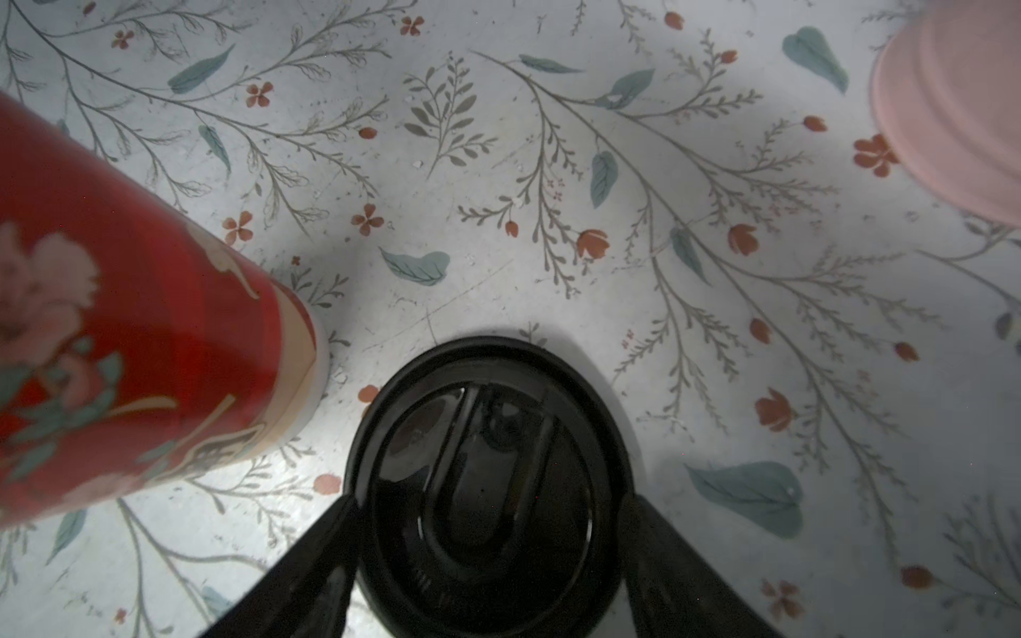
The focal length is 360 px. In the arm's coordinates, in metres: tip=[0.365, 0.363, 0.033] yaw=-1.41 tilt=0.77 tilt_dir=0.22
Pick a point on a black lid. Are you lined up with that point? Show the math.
Black lid: pixel (487, 481)
Going straight down, the gripper lands at: (500, 504)
Offset right in the image: about -0.005 m
Offset up in the image: about 0.006 m
Image right, in the arm's axes = (cos(yaw), sin(yaw)) = (cos(-1.41), sin(-1.41)) = (0.160, -0.987)
Image up, in the arm's axes = (-sin(yaw), cos(yaw)) = (0.987, 0.160)
Move = offset right * image right + offset up * image up = -0.005 * (0.160, -0.987) + 0.006 * (0.987, 0.160) = (0.005, 0.006) m
New position = tip + move = (0.365, 0.363) + (0.005, 0.006) = (0.370, 0.369) m
Distance to move = sqrt(0.005^2 + 0.006^2) = 0.008 m
Lined up (within 0.02 m)? 0.008 < 0.02, so yes
